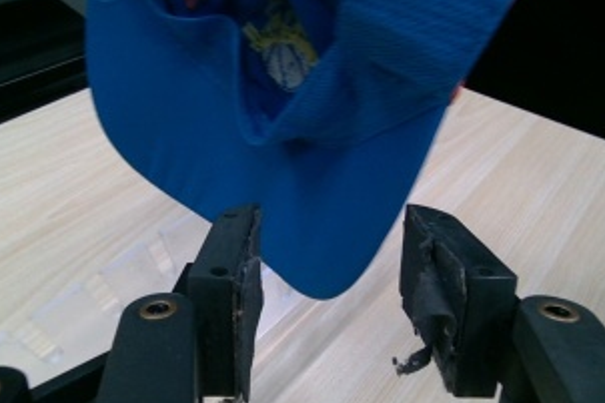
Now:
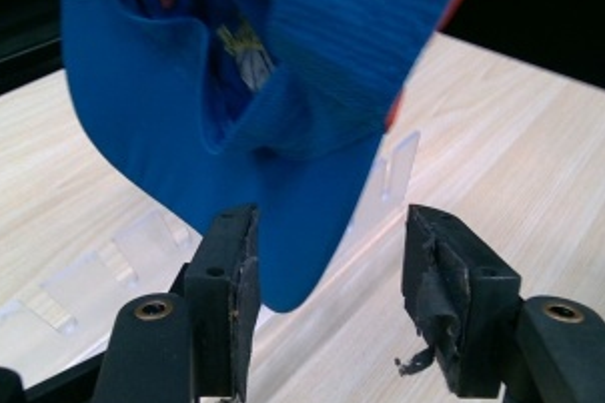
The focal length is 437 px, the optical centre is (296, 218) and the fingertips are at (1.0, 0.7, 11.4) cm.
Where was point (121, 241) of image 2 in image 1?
[107, 272]
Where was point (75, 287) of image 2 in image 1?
[61, 318]
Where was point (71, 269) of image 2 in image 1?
[57, 301]
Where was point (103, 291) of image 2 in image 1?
[88, 321]
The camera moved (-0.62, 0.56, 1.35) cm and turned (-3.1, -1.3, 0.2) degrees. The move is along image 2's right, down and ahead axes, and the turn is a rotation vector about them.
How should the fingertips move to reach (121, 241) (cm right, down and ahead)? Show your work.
Same point in image 1: (107, 272)
Lens distortion: small
Corrected for the turn = (107, 272) rotated by (3.1, 1.3, -0.2) degrees = (120, 248)
Shift in y = 248 - 241 = 7 px, too small to triangulate
Estimated depth ~ 22.6 cm
Right of the camera = (x - centre x) * depth / focal length = (121 - 296) * 22.6 / 437 = -9.1 cm
Down from the camera = (y - centre y) * depth / focal length = (241 - 218) * 22.6 / 437 = 1.2 cm
Offset = (right, down, depth) - fingertips = (-9.1, 1.2, 22.6) - (1.0, 0.7, 11.4) = (-10.1, 0.5, 11.2) cm
Between the fingers? no
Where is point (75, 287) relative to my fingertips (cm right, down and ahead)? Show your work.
Same point in image 1: (61, 318)
Lens distortion: small
Corrected for the turn = (61, 318) rotated by (3.1, 1.3, -0.2) degrees = (76, 293)
Shift in y = 293 - 287 = 6 px, too small to triangulate
Estimated depth ~ 21.8 cm
Right of the camera ~ -11.2 cm
Down from the camera ~ 3.5 cm
Offset = (right, down, depth) - fingertips = (-11.2, 3.5, 21.8) - (1.0, 0.7, 11.4) = (-12.2, 2.8, 10.4) cm
Between the fingers? no
